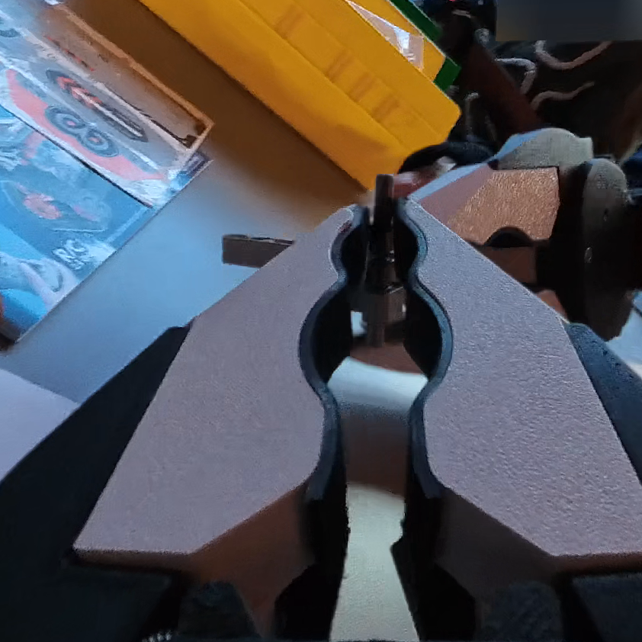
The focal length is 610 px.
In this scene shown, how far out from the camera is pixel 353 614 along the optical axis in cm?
22.6

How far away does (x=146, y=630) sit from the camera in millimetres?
64

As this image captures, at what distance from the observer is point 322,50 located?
0.43 meters

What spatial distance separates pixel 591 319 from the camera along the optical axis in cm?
22.3

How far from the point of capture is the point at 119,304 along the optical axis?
0.805 feet

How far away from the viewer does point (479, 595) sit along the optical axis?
0.07 m

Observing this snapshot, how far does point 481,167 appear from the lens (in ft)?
0.59

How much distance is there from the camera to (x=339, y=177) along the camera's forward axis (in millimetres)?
484

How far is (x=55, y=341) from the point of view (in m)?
0.22
